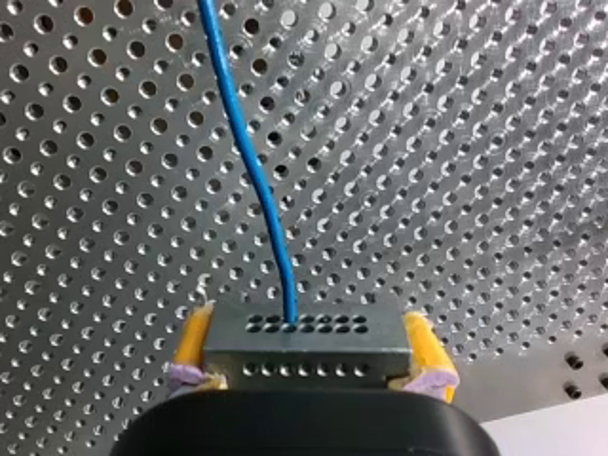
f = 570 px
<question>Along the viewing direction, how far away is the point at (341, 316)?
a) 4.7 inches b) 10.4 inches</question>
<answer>a</answer>
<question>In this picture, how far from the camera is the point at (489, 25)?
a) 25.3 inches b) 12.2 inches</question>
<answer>b</answer>
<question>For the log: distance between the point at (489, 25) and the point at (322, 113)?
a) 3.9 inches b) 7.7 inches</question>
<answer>a</answer>
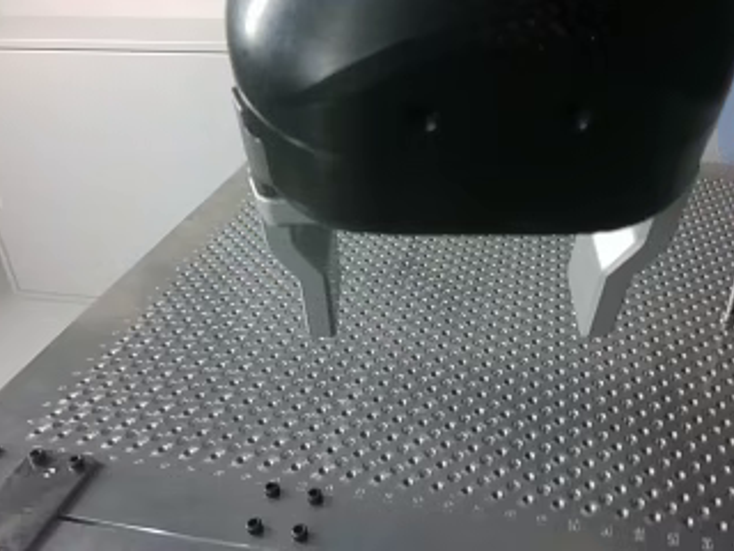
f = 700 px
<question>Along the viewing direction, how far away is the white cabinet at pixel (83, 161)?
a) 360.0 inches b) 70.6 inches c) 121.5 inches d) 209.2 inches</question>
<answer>b</answer>
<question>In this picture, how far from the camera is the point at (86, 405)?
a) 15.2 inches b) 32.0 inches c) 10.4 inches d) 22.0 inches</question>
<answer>d</answer>
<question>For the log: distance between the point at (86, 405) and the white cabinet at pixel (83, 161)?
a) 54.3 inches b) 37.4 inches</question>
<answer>a</answer>
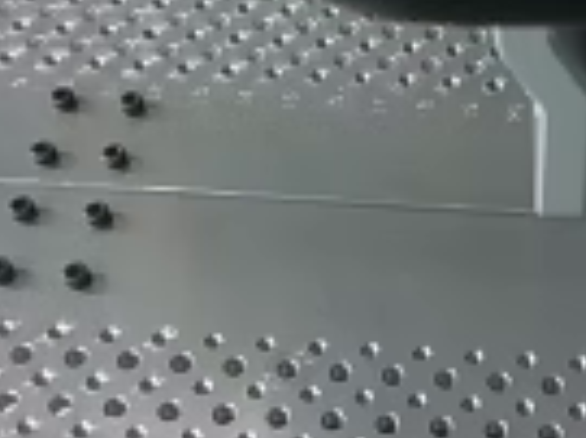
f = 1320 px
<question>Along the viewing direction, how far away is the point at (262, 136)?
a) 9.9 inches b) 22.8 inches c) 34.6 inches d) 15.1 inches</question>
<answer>b</answer>
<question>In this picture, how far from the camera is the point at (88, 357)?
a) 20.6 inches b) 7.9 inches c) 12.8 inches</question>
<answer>a</answer>
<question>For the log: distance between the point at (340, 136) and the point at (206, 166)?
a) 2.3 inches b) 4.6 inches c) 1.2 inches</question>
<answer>a</answer>
